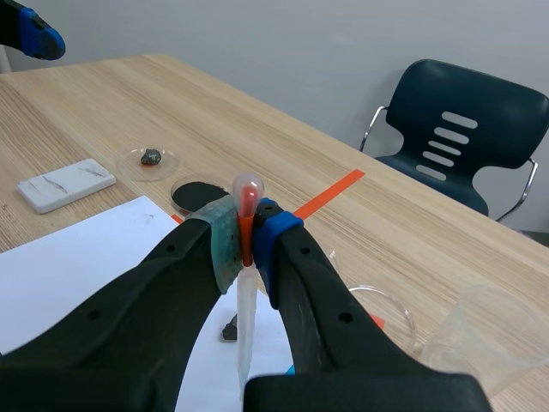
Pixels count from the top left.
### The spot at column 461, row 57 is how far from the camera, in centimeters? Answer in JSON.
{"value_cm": 110.1}

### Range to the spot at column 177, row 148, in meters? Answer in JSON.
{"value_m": 0.572}

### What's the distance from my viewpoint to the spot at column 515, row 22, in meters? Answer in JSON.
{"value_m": 1.028}

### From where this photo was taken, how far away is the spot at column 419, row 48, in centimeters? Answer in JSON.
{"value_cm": 109.4}

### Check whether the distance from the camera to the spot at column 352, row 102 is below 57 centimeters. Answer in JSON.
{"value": false}

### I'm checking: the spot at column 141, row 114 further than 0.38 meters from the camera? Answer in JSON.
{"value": true}

